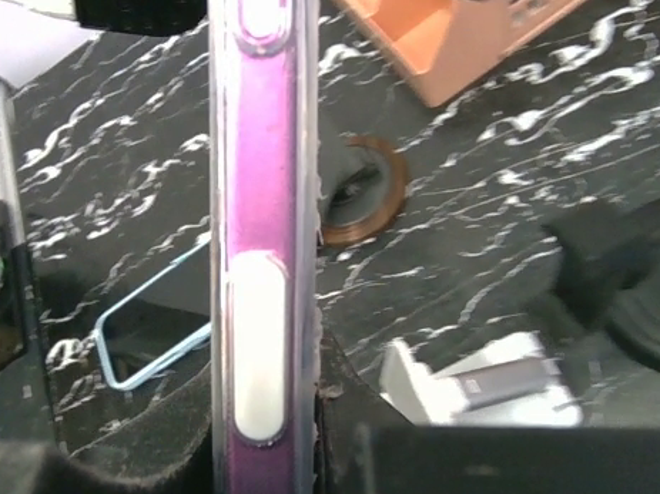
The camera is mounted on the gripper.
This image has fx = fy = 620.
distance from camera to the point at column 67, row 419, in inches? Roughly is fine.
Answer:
~20 in
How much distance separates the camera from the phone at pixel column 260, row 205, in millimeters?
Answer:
~70 mm
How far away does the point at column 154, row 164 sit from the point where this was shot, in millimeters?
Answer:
~595 mm
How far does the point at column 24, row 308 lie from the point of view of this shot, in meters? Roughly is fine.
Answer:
~0.59 m
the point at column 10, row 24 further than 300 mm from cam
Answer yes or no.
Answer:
Yes
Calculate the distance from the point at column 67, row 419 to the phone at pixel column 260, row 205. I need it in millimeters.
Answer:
~510 mm
